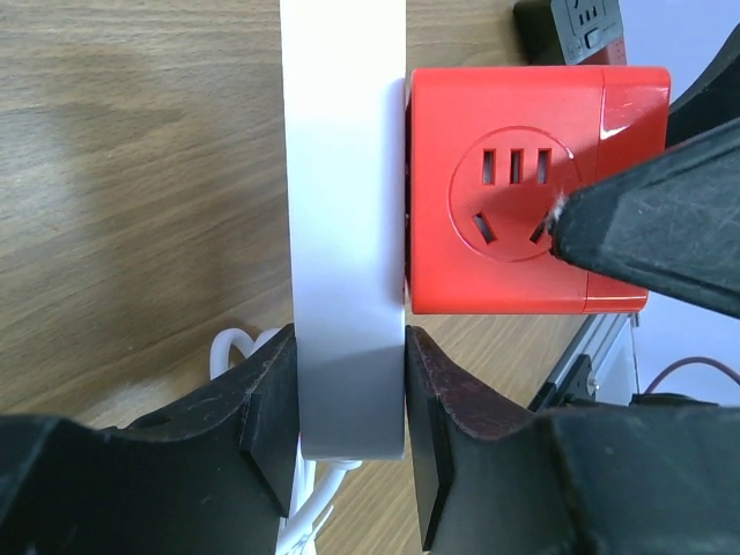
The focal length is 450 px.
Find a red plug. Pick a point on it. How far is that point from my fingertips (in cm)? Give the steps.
Where the fingertips would meet: at (355, 333), depth ≈ 14.9 cm
Red plug: at (507, 139), depth ≈ 9.9 cm
Ahead = object depth − fingertip depth = 9.9 − 14.9 = -5.0 cm
Right of the fingertips ≈ 3.5 cm
Down from the fingertips ≈ -4.8 cm
Distance = √(ahead² + right² + down²) = √((-5.0)² + 3.5² + (-4.8)²) = 7.8 cm
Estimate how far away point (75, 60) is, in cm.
15.8
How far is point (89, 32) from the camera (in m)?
0.161
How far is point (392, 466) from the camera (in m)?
0.290
